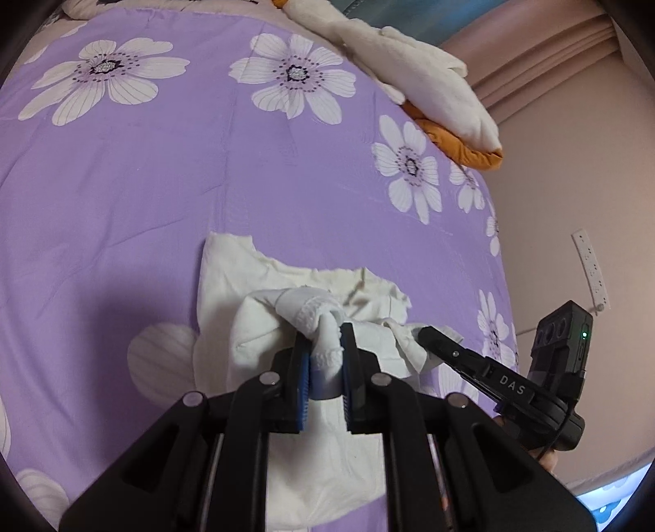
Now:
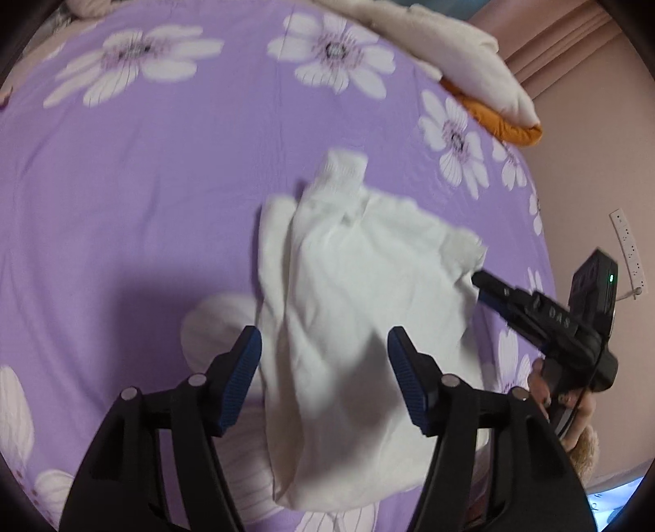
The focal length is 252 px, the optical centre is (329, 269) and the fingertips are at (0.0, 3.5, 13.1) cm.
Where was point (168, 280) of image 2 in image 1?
[118, 309]
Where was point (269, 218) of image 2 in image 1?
[209, 255]
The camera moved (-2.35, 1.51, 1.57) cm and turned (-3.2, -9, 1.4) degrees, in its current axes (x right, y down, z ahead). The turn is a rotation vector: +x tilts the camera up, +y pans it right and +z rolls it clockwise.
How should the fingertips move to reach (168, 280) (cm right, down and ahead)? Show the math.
Match in image 1: (118, 309)
Lens distortion: too large to triangulate
Depth ≈ 12.7 cm
Right of the camera ≈ -9.6 cm
Down from the camera ≈ 0.7 cm
Offset = (right, down, depth) − fingertips = (-9.6, 0.7, 12.7) − (0.0, 3.5, 13.1) = (-9.6, -2.8, -0.4) cm
Between the fingers? no
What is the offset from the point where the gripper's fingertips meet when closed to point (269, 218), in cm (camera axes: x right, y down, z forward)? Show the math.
Match in image 1: (209, 255)
Lens distortion: small
With the camera's turn undone = (209, 255) rotated by (3.2, 9, -1.4) degrees = (254, 244)
Shift in y = 244 − 218 = 26 px
Pixels from centre = 244 − 269 = -25 px
Depth = (focal length × move down − pixels from centre × move ahead) ÷ shift = (252 × 1.51 − (-25) × 1.57) ÷ 26 = (380.52 − (-39.25)) ÷ 26 = 419.77 ÷ 26 = 16.1 cm
Right of the camera ≈ -4.0 cm
Down from the camera ≈ -3.4 cm
Offset = (right, down, depth) − fingertips = (-4.0, -3.4, 16.1) − (0.0, 3.5, 13.1) = (-4.0, -6.9, 3.0) cm
Between the fingers? no
